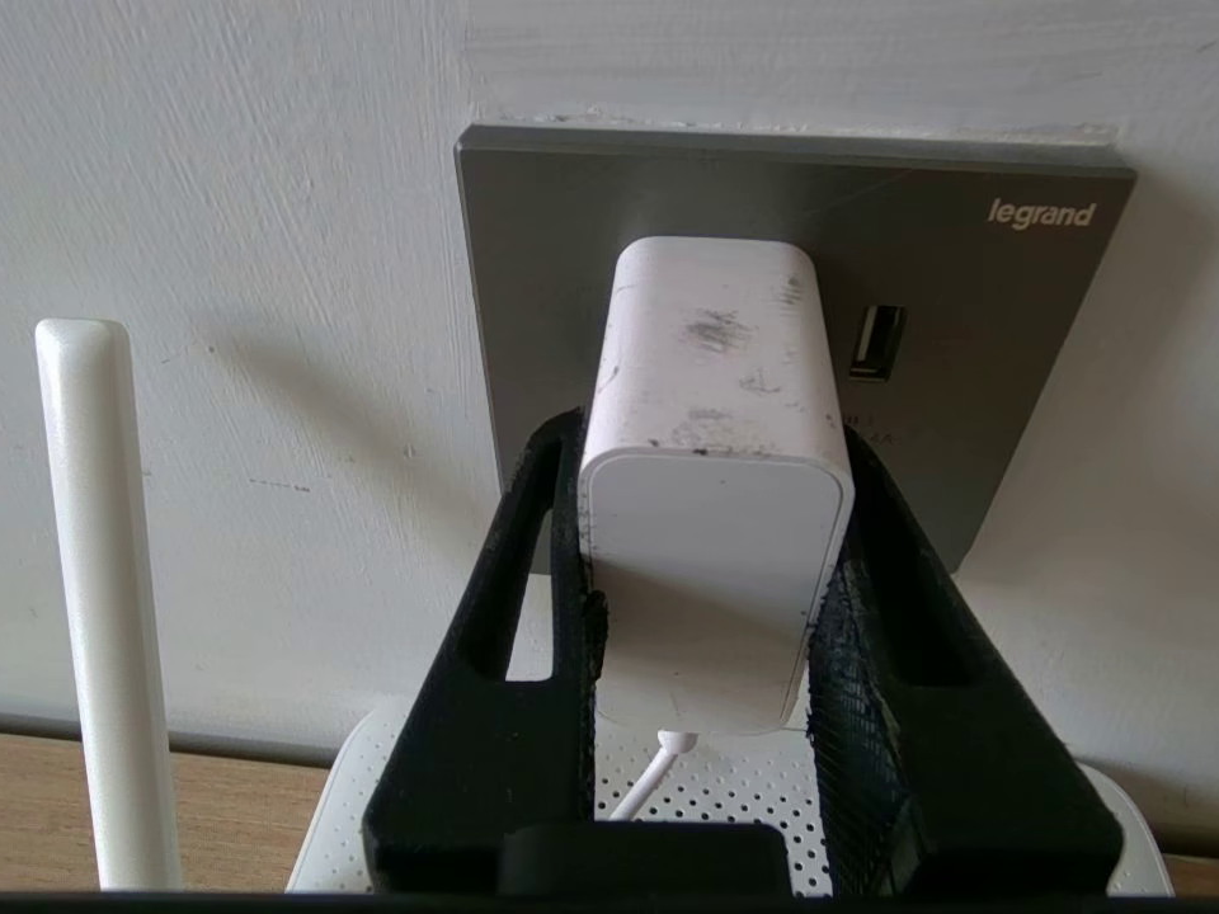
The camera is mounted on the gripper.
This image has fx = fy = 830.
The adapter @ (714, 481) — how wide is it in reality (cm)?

roughly 3.1 centimeters

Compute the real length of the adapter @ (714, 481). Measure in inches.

roughly 2.9 inches

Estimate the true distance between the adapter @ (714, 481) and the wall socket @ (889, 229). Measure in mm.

roughly 55 millimeters

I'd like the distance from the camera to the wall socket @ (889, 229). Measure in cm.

roughly 12.2 centimeters

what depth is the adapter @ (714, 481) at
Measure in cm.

roughly 9.4 centimeters

